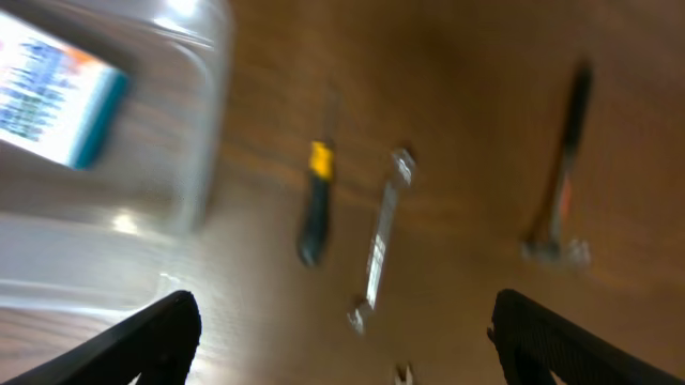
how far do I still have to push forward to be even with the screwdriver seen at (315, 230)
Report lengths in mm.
around 176 mm
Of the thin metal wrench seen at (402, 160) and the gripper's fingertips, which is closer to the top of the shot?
the thin metal wrench seen at (402, 160)
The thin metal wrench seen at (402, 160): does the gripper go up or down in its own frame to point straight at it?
down
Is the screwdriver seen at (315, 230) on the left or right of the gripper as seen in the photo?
left
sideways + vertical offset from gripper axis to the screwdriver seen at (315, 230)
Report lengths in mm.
21 mm to the left, then 78 mm down
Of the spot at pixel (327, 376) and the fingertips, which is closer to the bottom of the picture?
the spot at pixel (327, 376)
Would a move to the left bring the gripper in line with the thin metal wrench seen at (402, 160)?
no
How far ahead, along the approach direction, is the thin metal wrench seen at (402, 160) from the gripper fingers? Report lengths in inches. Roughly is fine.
around 9 in
